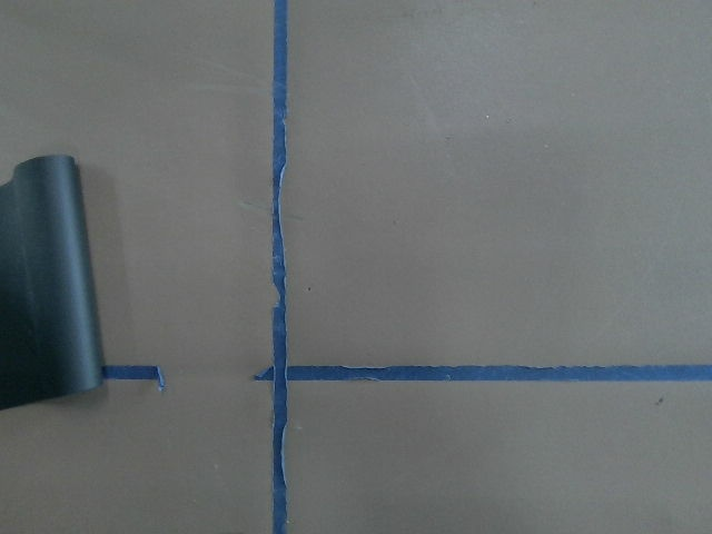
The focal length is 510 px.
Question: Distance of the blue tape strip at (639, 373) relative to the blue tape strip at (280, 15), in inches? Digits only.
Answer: 13.4

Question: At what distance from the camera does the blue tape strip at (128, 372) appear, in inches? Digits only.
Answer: 14.6

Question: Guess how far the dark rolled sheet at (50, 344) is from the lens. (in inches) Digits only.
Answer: 14.3

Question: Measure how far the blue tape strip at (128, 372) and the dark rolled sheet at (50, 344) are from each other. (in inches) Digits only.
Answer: 2.2

